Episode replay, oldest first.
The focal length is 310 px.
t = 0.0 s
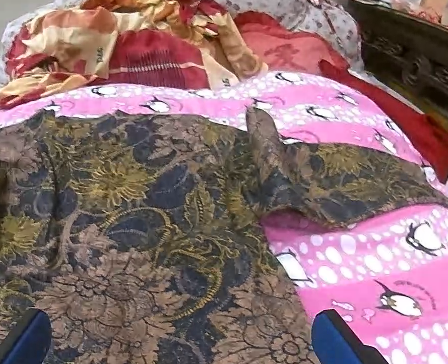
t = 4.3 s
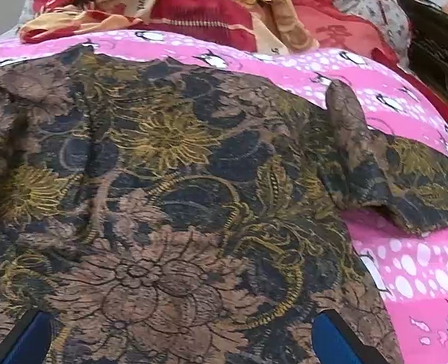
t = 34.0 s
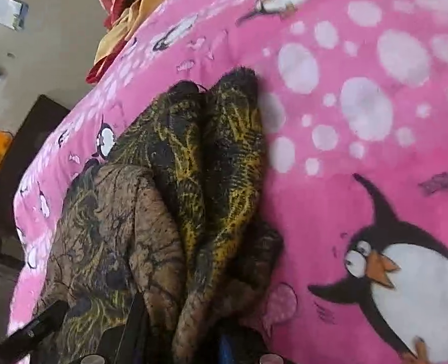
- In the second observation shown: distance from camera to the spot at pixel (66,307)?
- 17.8 cm
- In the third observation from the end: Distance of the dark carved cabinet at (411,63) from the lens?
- 101.3 cm
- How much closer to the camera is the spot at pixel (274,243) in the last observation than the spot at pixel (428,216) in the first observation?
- 24.5 cm
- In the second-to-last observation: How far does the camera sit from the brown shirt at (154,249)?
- 22.8 cm
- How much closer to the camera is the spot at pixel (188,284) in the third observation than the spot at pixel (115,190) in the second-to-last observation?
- 15.8 cm
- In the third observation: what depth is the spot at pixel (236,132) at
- 12.8 cm
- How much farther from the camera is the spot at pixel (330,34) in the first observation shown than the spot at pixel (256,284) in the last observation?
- 93.2 cm
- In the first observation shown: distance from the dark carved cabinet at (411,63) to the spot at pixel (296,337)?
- 121.0 cm
